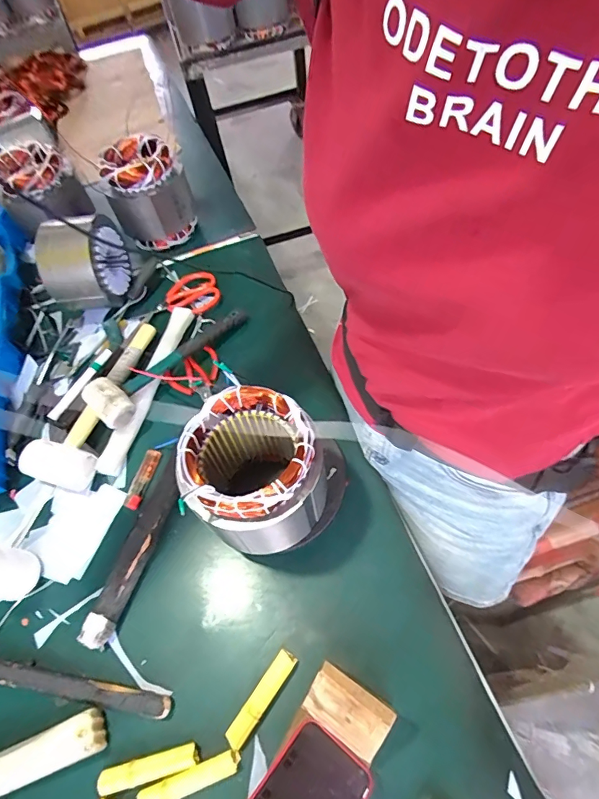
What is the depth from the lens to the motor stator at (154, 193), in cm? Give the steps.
Edges: (128, 135), (169, 250)
True size parallel to the image plane ≈ 23.4 cm
Apparent size = √((169 − 128)² + (250 − 135)²) = 122 px
Focal length ≈ 430 px
Depth = focal length × true size ÷ apparent size = 430 × 23.4 ÷ 122 = 82.5 cm
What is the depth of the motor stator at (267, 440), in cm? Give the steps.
Edges: (198, 410), (320, 532)
True size parallel to the image plane ≈ 20.4 cm
Apparent size = √((320 − 198)² + (532 − 410)²) = 173 px
Depth = focal length × true size ÷ apparent size = 430 × 20.4 ÷ 173 = 50.7 cm
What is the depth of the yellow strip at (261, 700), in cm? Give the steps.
Edges: (290, 653), (229, 746)
True size parallel to the image plane ≈ 11.9 cm
Apparent size = √((290 − 229)² + (746 − 653)²) = 111 px
Depth = focal length × true size ÷ apparent size = 430 × 11.9 ÷ 111 = 46.1 cm
